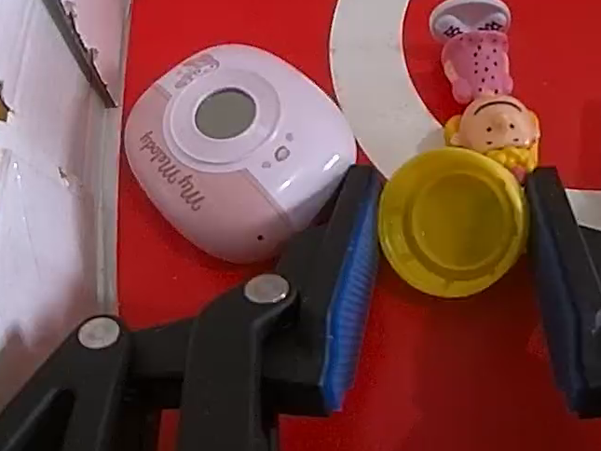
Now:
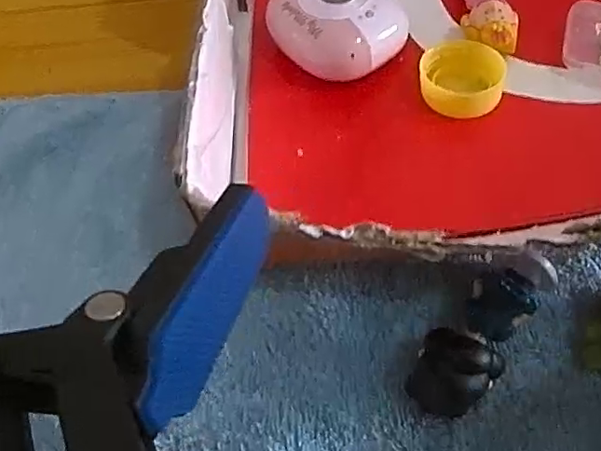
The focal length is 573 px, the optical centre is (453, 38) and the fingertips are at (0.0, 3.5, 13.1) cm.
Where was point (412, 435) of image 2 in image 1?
out of view
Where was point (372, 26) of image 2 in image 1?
[287, 177]
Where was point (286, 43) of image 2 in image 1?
[158, 199]
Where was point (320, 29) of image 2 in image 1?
[199, 193]
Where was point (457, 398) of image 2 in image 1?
out of view
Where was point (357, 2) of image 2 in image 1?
[260, 129]
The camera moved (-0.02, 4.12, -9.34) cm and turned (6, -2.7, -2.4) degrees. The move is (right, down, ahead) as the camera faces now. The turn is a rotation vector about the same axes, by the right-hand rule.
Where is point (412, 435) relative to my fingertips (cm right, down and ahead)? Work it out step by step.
Match in image 1: out of view, so can't triangulate
Depth ≈ 12.6 cm
Right of the camera ≈ -1.1 cm
Down from the camera ≈ 10.6 cm
From the fingertips = (right, down, depth) - fingertips = (-1.1, 10.6, 12.6) - (0.0, 3.5, 13.1) = (-1.1, 7.1, -0.5) cm
Is that point where the fingertips would close? no
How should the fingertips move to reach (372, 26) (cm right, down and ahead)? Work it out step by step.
Match in image 1: (287, 177)
Lens distortion: small
With the camera's turn undone = (287, 177) rotated by (-6, 2.7, 2.4) degrees = (304, 233)
Parallax in y = 233 - 26 = 207 px
Pixels from centre = 233 - 38 = 195 px
Depth = (focal length · move down - pixels from centre · move ahead) / parallax = (573 · 4.12 - 195 · (-9.34)) / 207 = (2360.76 - (-1821.3)) / 207 = 4182.06 / 207 = 20.2 cm
Right of the camera = (x - centre x) · depth / focal length = (372 - 453) · 20.2 / 573 = -2.9 cm
Down from the camera = (y - centre y) · depth / focal length = (26 - 38) · 20.2 / 573 = -0.4 cm
From the fingertips = (right, down, depth) - fingertips = (-2.9, -0.4, 20.2) - (0.0, 3.5, 13.1) = (-2.9, -3.9, 7.1) cm
Is that point where the fingertips would close? no
